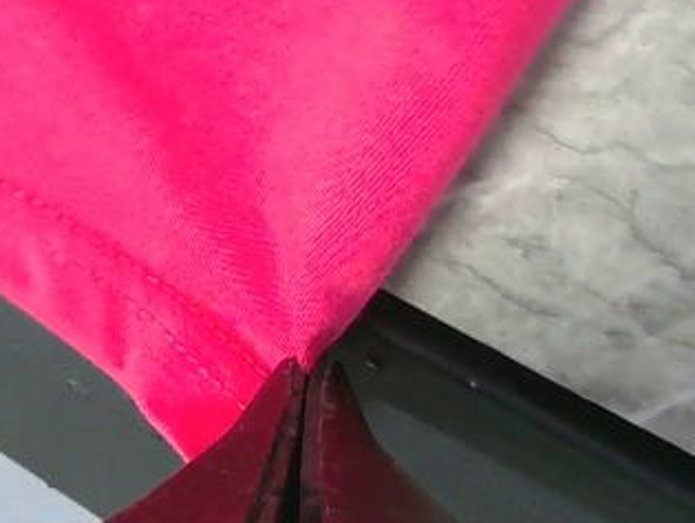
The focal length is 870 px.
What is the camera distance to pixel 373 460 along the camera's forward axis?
0.097 meters

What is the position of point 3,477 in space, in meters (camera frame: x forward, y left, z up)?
(0.256, 0.103, -0.065)

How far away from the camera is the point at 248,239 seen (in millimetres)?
135

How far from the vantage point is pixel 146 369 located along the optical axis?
155 millimetres

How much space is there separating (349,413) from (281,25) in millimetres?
52

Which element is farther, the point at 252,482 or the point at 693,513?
the point at 693,513

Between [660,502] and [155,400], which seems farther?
[155,400]

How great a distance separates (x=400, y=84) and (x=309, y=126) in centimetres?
1.6

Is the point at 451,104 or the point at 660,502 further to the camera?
the point at 660,502

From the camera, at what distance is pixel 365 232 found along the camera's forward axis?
125 millimetres

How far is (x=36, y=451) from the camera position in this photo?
232mm

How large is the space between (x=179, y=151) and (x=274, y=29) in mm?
26

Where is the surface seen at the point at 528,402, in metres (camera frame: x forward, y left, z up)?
(0.139, -0.029, -0.023)

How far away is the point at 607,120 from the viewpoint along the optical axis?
0.107 m

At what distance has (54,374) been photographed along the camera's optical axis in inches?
7.98

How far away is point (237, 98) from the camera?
124 mm

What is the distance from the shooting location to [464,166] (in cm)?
12.0

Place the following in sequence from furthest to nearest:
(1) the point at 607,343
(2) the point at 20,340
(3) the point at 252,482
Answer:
(2) the point at 20,340 → (1) the point at 607,343 → (3) the point at 252,482

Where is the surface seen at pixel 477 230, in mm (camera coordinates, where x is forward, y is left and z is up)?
(125, -19, 4)

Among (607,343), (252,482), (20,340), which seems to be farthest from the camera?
(20,340)

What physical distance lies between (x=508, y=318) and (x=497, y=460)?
1.19 inches

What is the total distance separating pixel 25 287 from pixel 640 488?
11.3 centimetres

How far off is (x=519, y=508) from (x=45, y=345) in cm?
11.1
